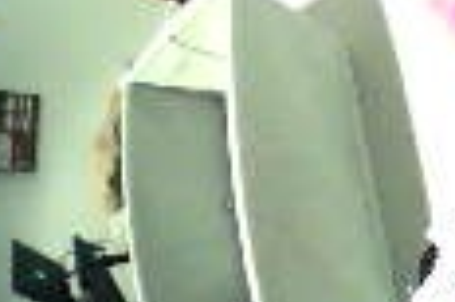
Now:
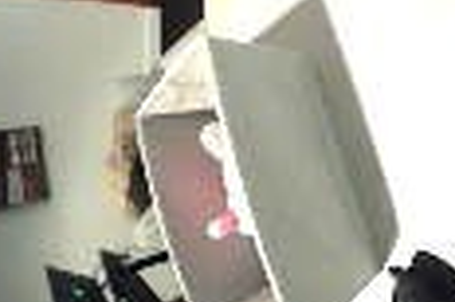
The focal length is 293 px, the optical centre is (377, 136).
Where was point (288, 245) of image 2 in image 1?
[290, 277]
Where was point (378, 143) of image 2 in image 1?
[424, 156]
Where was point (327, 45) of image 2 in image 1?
[374, 32]
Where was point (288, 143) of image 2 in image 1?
[311, 136]
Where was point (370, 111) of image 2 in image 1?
[418, 116]
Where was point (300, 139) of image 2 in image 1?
[326, 135]
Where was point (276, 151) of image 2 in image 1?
[294, 142]
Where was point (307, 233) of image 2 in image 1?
[320, 264]
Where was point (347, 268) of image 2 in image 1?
out of view
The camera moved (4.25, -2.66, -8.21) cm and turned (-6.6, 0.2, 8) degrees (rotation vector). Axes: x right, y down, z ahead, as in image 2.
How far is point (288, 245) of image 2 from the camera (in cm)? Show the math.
Match in image 1: (290, 277)
Lens distortion: too large to triangulate
Estimated depth ~ 26.7 cm
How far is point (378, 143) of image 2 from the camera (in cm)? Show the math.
Match in image 1: (424, 156)
Lens distortion: small
Without the rotation = (424, 156) rotated by (6.6, -0.2, -8) degrees = (423, 116)
Parallax in x = 423 - 378 = 45 px
Pixels from centre = 423 - 377 = 46 px
Depth = (focal length * move right - pixels from centre * move ahead) / parallax = (293 * 4.25 - 46 * (-8.21)) / 45 = (1245.25 - (-377.66)) / 45 = 1622.91 / 45 = 36.1 cm
